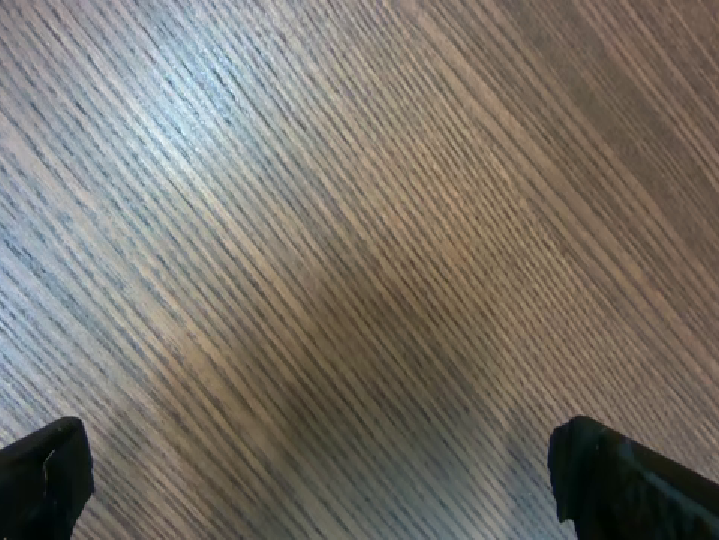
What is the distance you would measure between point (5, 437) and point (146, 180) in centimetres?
7.0

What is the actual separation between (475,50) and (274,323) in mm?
85

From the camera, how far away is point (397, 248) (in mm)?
124

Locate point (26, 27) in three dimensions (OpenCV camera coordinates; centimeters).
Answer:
(-7.7, -5.6, 10.6)

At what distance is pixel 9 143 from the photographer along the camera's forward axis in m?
0.11

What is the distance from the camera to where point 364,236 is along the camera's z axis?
0.400 ft

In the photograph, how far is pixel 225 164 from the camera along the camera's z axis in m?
0.12

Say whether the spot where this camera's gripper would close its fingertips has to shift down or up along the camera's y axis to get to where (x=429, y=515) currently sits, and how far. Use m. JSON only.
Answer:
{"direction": "down", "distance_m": 0.031}

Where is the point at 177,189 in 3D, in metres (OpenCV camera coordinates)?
(-0.044, -0.019, 0.114)

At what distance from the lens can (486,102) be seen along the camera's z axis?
12.5 cm

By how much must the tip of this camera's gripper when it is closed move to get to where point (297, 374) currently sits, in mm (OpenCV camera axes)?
(-9, -8, 26)

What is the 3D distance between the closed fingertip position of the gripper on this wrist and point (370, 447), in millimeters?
34

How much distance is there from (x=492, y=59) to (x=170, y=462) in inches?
5.09

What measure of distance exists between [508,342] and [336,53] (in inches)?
3.36

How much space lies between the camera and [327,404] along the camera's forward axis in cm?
12.3

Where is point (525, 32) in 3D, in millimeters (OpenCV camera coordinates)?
(42, -61, 126)

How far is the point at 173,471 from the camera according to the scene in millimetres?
117

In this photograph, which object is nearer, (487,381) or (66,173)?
(66,173)

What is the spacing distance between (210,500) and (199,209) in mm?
72

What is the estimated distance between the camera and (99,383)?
11.3cm

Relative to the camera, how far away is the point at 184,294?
11.6 centimetres

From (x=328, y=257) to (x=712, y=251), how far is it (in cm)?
10.6

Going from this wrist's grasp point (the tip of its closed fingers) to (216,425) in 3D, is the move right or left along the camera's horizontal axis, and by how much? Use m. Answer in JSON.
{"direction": "left", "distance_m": 0.029}
